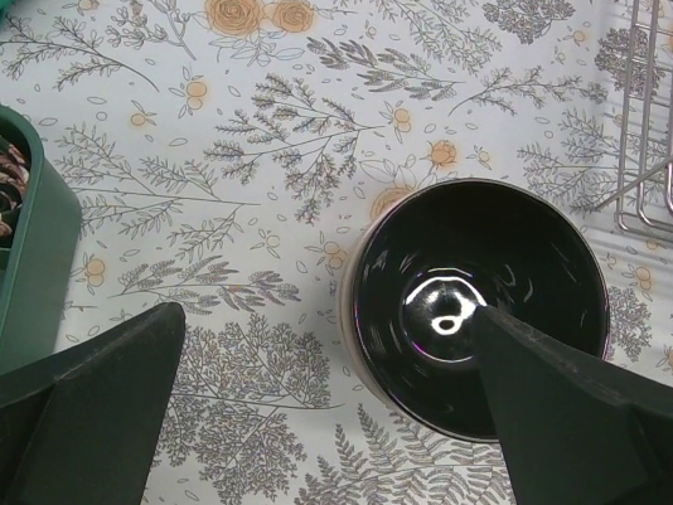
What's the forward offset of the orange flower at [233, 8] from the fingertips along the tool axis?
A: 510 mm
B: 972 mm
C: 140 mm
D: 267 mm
D
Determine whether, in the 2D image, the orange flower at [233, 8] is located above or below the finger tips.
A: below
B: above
B
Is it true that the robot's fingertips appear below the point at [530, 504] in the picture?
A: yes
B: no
B
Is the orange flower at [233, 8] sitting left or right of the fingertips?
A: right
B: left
B
